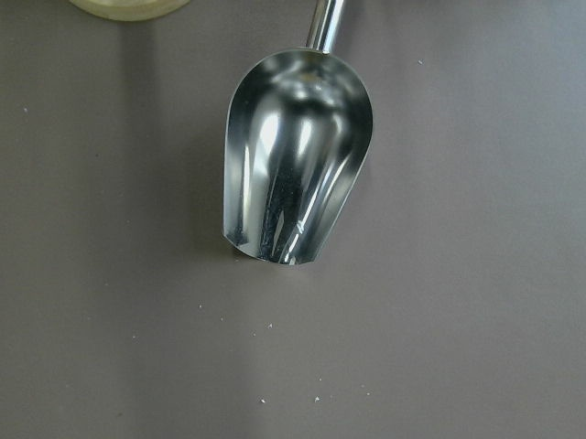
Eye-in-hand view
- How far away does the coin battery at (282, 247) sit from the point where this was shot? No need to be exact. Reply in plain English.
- I don't see any coin battery in this image.
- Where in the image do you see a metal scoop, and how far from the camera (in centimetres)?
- (298, 184), 29 centimeters
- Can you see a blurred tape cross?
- No
